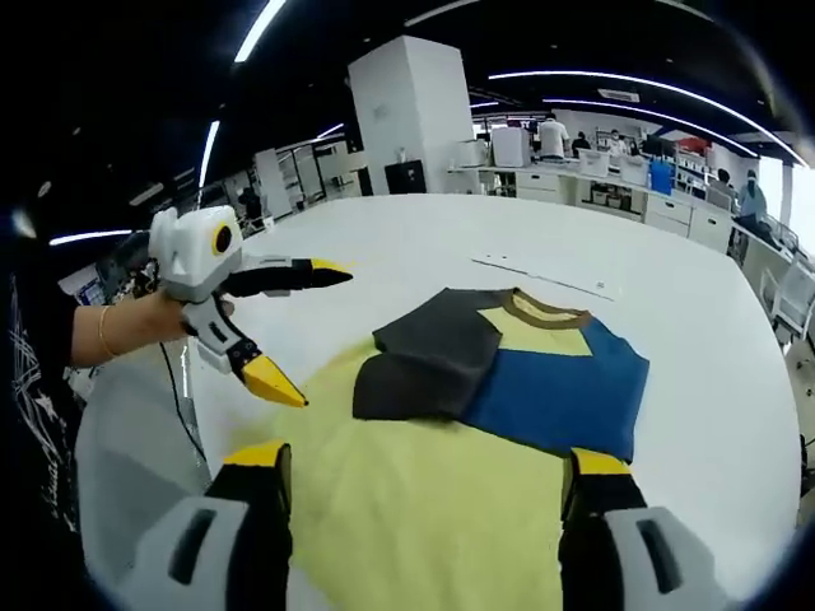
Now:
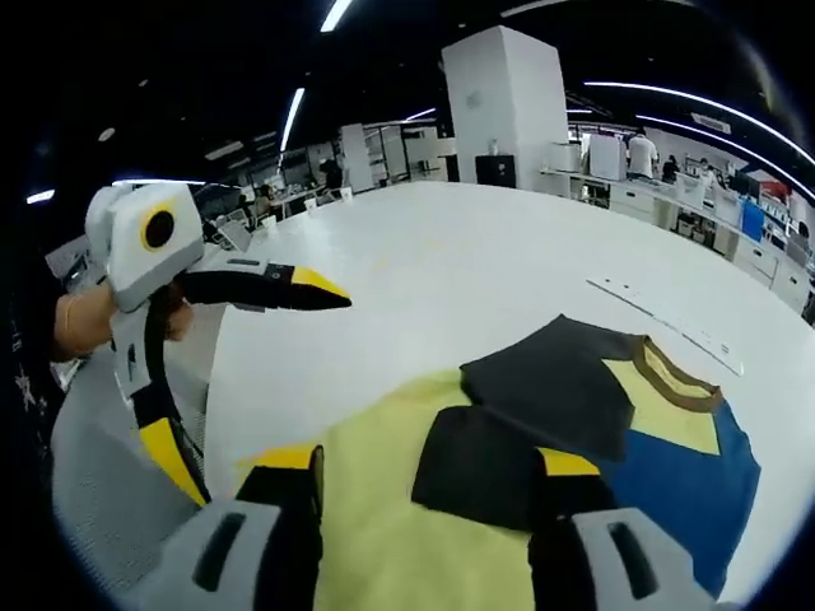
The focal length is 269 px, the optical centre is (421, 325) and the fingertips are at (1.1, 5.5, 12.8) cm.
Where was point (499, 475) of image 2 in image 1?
[407, 389]
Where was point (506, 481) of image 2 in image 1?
[412, 392]
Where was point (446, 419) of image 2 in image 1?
[368, 366]
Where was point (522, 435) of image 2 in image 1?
[419, 364]
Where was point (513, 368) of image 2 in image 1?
[408, 326]
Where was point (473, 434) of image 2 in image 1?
[386, 370]
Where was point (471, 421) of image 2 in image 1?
[384, 363]
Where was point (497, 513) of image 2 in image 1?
[410, 412]
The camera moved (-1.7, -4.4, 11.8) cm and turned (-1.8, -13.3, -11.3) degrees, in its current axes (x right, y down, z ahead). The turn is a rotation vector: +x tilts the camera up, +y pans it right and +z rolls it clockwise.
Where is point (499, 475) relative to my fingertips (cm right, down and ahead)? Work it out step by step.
Same point in image 1: (407, 389)
Lens distortion: too large to triangulate
Depth by eye: about 16.0 cm
Right of the camera: about 5.5 cm
Down from the camera: about 10.4 cm
From the fingertips = (right, down, depth) - fingertips = (5.5, 10.4, 16.0) - (1.1, 5.5, 12.8) = (4.4, 4.9, 3.2) cm
Between the fingers? no
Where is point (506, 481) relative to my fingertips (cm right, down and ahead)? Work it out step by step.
Same point in image 1: (412, 392)
Lens distortion: too large to triangulate
Depth by eye: about 15.6 cm
Right of the camera: about 5.9 cm
Down from the camera: about 10.8 cm
From the fingertips = (right, down, depth) - fingertips = (5.9, 10.8, 15.6) - (1.1, 5.5, 12.8) = (4.8, 5.3, 2.8) cm
Between the fingers? no
